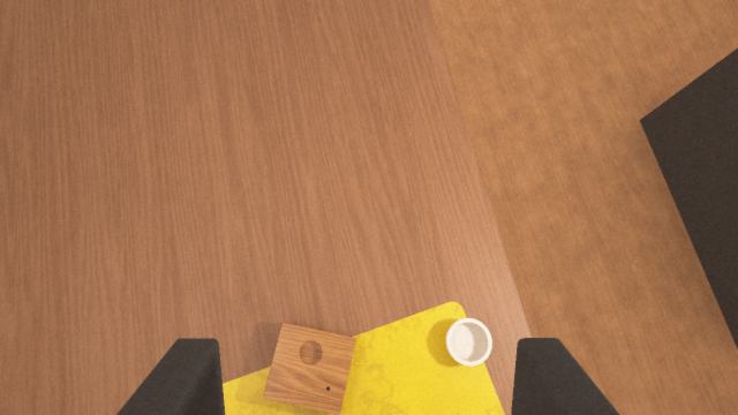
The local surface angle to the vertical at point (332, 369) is 90 degrees.
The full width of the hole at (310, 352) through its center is 26 millimeters.
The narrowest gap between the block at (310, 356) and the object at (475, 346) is 105 millimeters.
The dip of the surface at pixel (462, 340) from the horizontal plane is 0 degrees.
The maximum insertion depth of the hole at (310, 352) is 9 millimeters.
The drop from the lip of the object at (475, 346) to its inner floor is 18 millimeters.
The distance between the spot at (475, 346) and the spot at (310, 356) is 195 millimeters.
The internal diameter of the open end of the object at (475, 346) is 44 millimeters.
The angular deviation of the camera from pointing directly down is 16 degrees.
